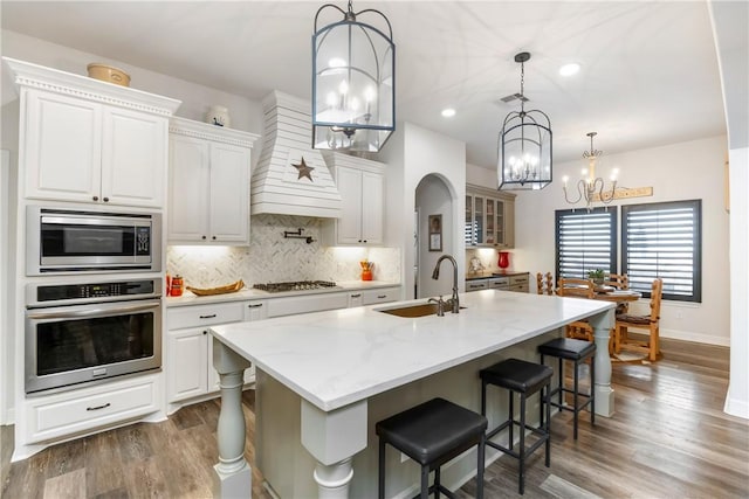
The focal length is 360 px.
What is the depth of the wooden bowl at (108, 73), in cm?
266.4
